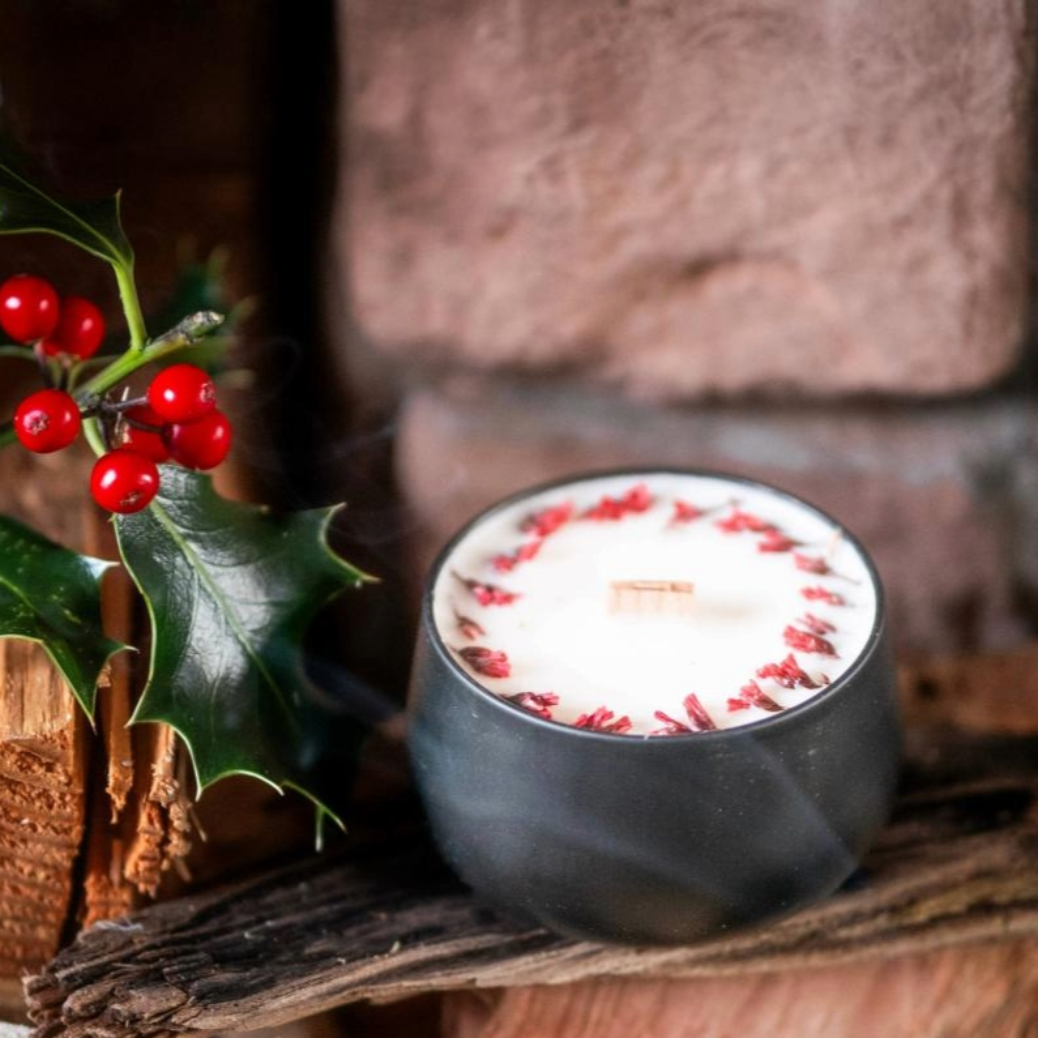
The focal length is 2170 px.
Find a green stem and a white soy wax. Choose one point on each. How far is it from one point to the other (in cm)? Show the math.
Green stem: pixel (152, 351), depth ≈ 37.7 cm
White soy wax: pixel (656, 602), depth ≈ 38.8 cm
Offset across the image ≈ 9.8 cm
Depth offset = 38.8 − 37.7 = 1.1 cm
Total distance = √(offset across the image² + depth offset²) = √(9.8² + 1.1²) = 9.9 cm
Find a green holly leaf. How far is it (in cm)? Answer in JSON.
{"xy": [233, 627], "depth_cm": 39.2}
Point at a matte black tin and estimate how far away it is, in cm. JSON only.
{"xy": [653, 799], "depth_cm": 35.8}
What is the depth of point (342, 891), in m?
0.413
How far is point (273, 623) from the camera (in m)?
0.397
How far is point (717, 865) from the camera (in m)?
0.365
